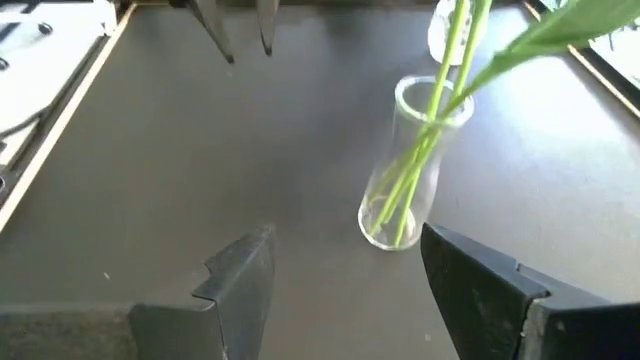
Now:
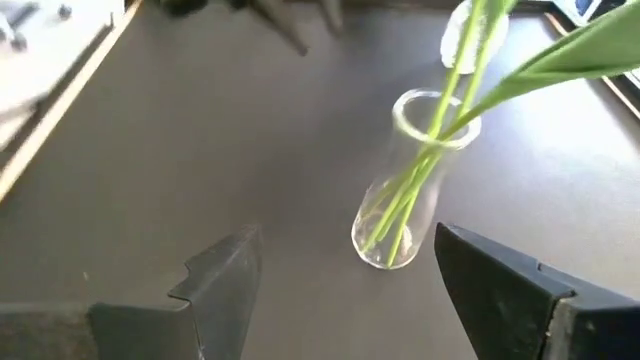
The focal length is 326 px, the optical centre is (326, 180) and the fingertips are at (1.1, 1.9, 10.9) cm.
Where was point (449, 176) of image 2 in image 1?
[447, 156]
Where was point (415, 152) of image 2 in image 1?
[415, 134]
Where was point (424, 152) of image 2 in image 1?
[424, 133]
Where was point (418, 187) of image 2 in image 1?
[419, 168]
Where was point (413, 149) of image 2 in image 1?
[413, 131]
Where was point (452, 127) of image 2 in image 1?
[449, 106]
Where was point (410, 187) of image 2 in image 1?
[412, 169]
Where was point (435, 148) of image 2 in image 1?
[434, 128]
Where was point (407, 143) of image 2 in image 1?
[407, 126]
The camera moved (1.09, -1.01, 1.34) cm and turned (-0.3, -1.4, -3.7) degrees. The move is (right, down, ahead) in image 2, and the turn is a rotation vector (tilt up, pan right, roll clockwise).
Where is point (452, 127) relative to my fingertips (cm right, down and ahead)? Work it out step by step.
In image 1: (449, 106)
Lens distortion: small
With the camera's turn undone = (449, 106) rotated by (0.3, 1.4, 3.7) degrees = (463, 112)
Disparity in y = 112 − 127 = -15 px
Pixels from centre = 112 − 180 = -68 px
Depth = (focal length × move down − pixels from centre × move ahead) / disparity = (326 × (-1.01) − (-68) × 1.34) / (-15) = (-329.26 − (-91.12)) / (-15) = -238.14 / (-15) = 15.9 cm
Right of the camera = (x − centre x) × depth / focal length = (452 − 326) × 15.9 / 326 = 6.1 cm
Down from the camera = (y − centre y) × depth / focal length = (127 − 180) × 15.9 / 326 = -2.6 cm
Offset = (right, down, depth) − fingertips = (6.1, -2.6, 15.9) − (1.1, 1.9, 10.9) = (5.0, -4.5, 5.0) cm
Between the fingers? no
